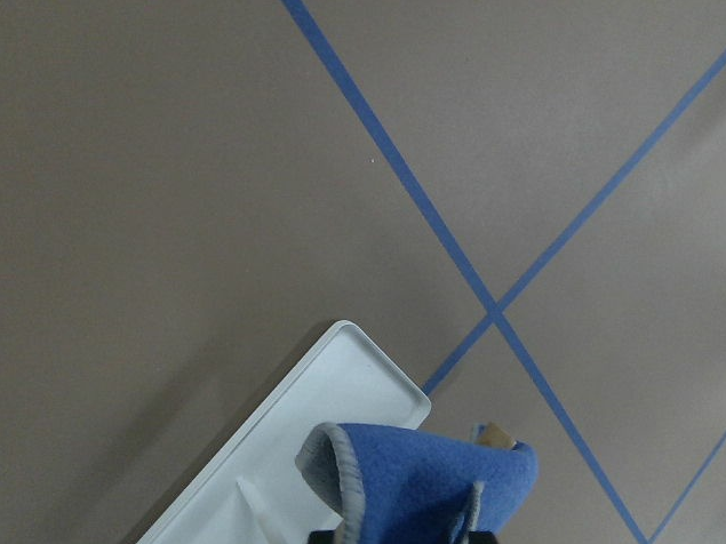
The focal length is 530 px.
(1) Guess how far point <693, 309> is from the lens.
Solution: 54 cm
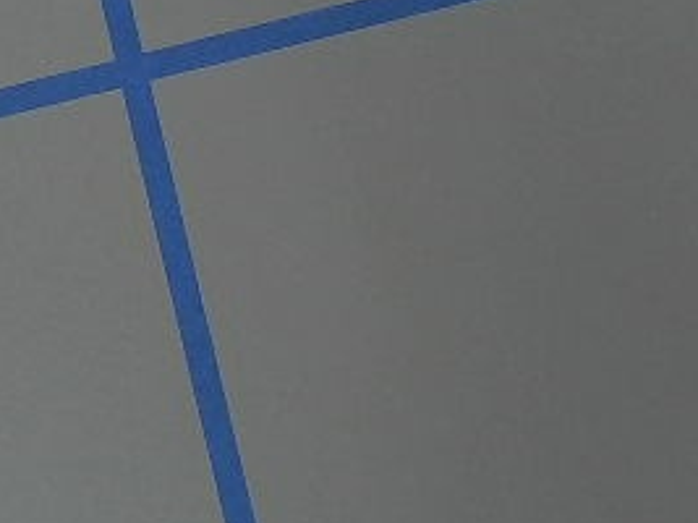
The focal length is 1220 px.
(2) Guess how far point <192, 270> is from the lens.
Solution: 42 cm
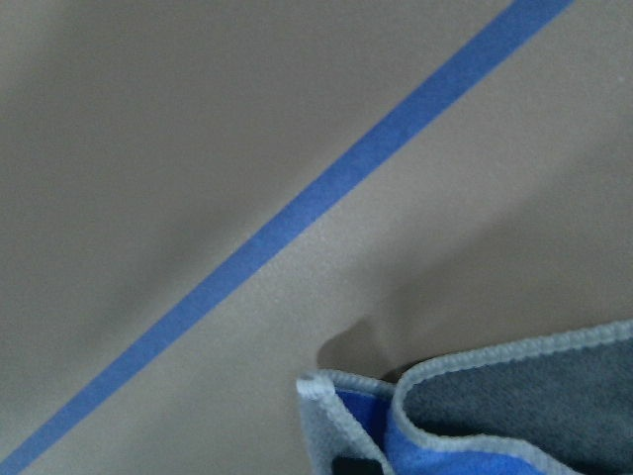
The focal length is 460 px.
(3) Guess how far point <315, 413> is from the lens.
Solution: 15 cm
